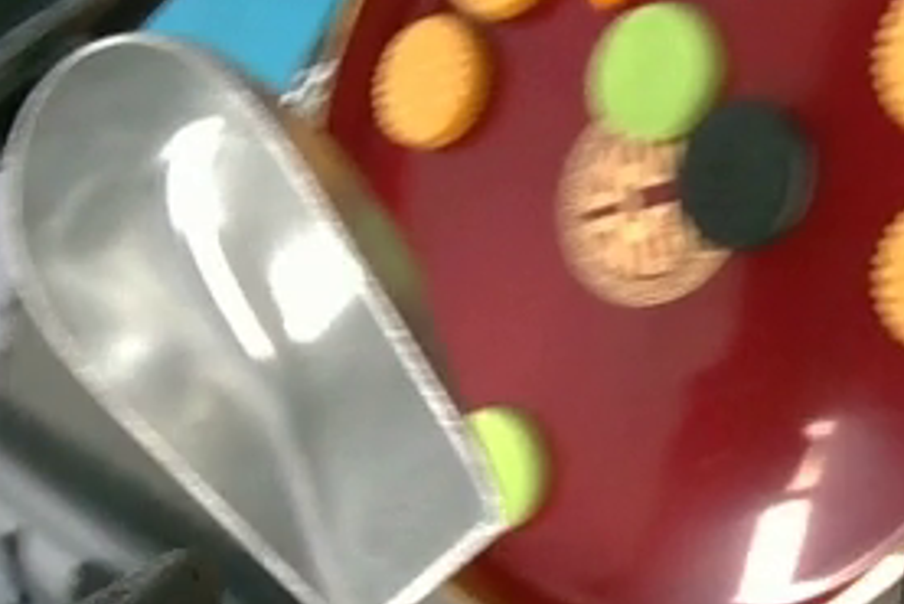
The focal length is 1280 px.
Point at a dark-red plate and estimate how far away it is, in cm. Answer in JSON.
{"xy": [755, 458], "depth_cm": 39.4}
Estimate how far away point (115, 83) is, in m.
0.274
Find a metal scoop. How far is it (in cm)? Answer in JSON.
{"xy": [210, 272], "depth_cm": 29.3}
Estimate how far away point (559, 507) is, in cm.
44.4
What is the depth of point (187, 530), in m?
0.604
